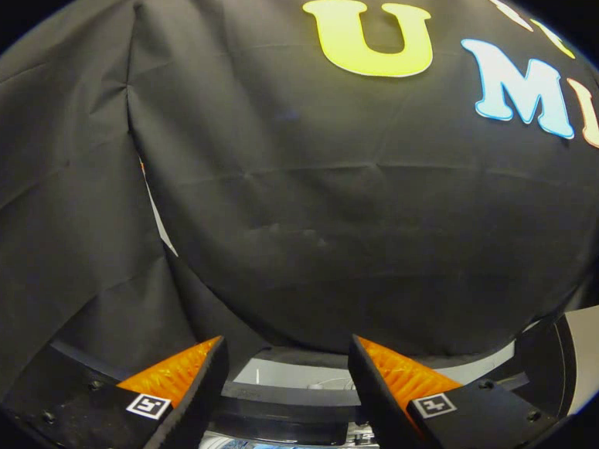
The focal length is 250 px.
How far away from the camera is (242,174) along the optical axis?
0.58 metres

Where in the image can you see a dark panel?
[294, 406]

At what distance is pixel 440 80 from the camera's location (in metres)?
0.44

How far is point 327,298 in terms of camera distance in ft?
2.30

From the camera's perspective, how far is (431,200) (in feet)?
1.91

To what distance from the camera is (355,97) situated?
500 millimetres

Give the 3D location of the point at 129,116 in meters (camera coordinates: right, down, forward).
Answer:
(-0.452, -0.352, 0.510)

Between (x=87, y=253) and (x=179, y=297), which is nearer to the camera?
(x=87, y=253)

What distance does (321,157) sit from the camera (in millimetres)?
573

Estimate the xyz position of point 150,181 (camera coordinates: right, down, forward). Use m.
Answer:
(-0.396, -0.140, 0.587)

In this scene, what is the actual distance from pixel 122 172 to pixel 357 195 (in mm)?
605

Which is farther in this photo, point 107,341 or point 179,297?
point 179,297

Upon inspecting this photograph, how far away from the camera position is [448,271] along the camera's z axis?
0.64 metres

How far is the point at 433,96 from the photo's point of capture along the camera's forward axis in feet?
1.53

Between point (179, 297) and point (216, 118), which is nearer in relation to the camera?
point (216, 118)

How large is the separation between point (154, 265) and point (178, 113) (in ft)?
1.54

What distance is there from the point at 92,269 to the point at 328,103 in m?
0.72

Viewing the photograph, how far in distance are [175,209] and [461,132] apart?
75.9 cm
